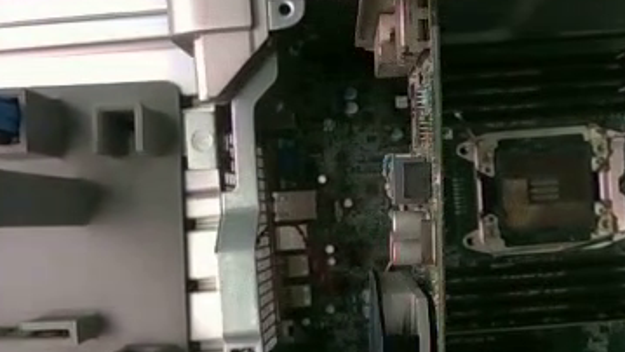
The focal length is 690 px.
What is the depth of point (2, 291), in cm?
44.0
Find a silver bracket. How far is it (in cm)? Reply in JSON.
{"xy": [216, 9], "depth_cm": 27.5}
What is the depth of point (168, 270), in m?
0.441
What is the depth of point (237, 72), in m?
0.278
